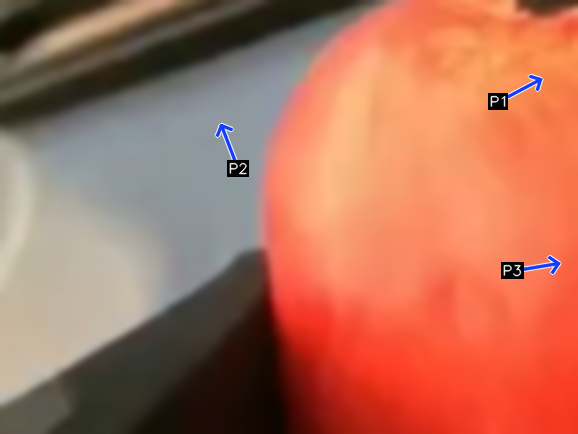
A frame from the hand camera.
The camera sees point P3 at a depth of 0.074 meters.
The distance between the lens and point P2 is 0.413 meters.
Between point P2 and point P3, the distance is 0.344 meters.
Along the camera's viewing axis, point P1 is 0.080 meters out.
